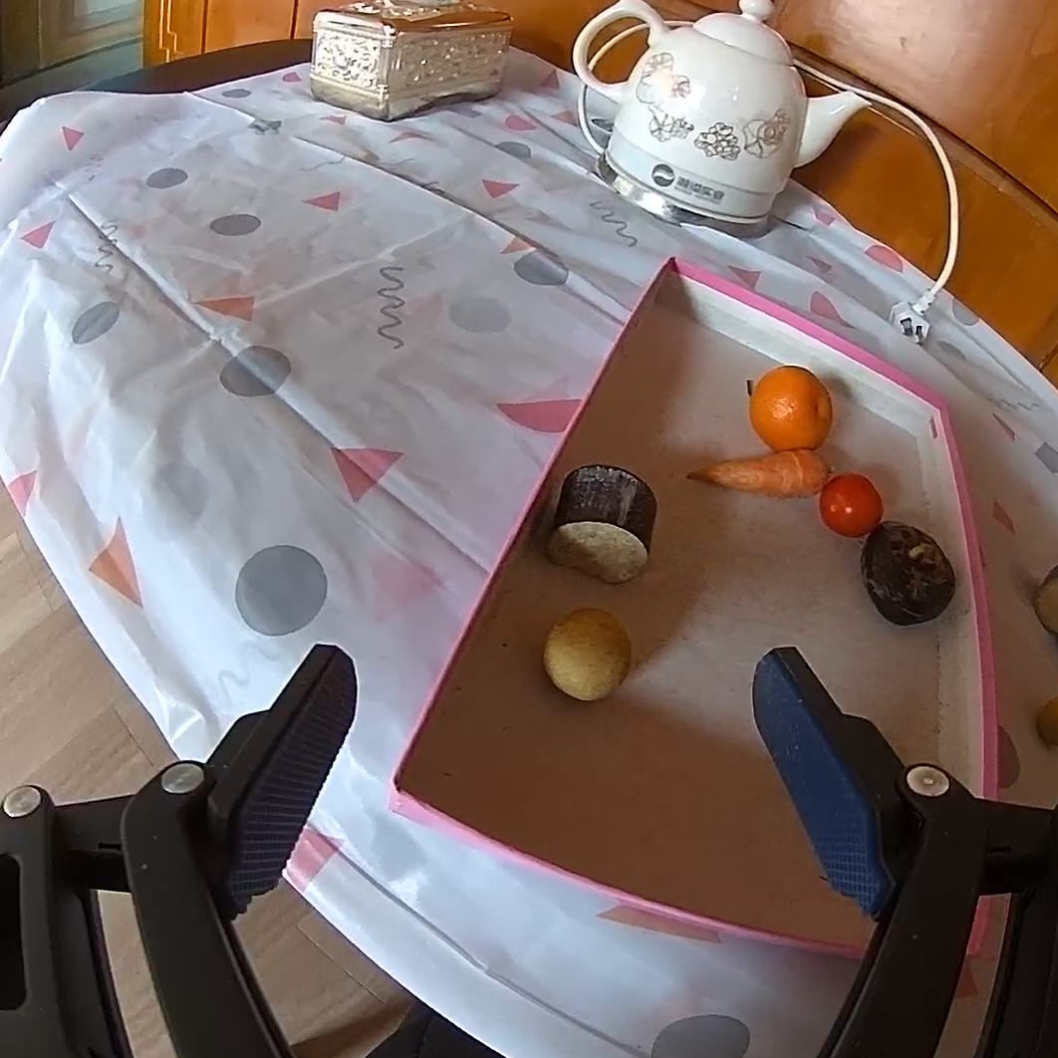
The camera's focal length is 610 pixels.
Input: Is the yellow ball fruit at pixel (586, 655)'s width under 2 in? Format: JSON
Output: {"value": true}
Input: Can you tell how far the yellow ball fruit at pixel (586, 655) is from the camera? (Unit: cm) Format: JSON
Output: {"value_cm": 16.3}
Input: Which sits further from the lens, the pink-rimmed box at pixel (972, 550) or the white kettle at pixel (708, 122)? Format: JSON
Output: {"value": "white kettle"}
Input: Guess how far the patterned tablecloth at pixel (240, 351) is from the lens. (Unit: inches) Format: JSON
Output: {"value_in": 9.2}
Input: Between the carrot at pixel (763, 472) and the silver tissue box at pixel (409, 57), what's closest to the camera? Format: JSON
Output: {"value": "carrot"}
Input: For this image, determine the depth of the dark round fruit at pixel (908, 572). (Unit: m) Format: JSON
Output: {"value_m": 0.216}
